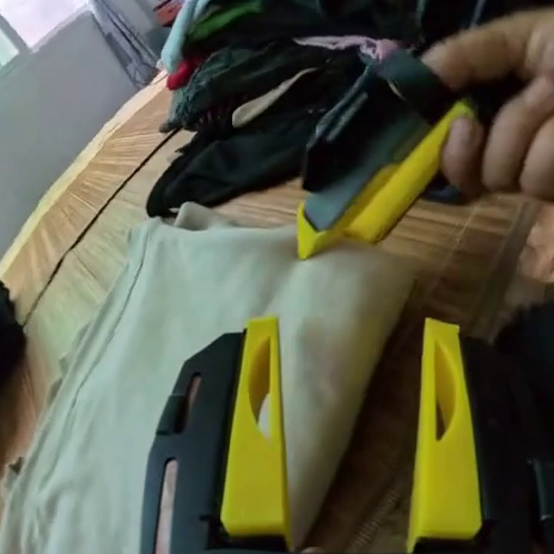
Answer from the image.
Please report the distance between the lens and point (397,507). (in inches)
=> 6.8 in.
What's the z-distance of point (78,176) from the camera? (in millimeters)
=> 1284 mm.
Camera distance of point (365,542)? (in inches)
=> 6.7 in.
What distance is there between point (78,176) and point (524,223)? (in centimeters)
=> 152.3 cm.
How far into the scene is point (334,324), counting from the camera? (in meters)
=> 0.216 m.
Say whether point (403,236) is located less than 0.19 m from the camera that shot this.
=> Nope.
